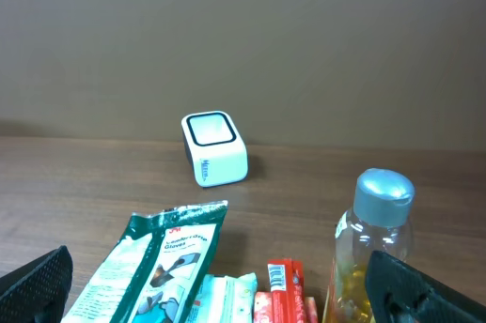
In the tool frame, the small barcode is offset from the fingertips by 5.3 cm right, 14.9 cm down and 14.7 cm forward.
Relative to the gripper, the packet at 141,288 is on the left.
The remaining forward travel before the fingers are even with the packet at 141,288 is 13.9 cm.
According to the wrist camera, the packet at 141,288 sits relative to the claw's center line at 16.9 cm down.
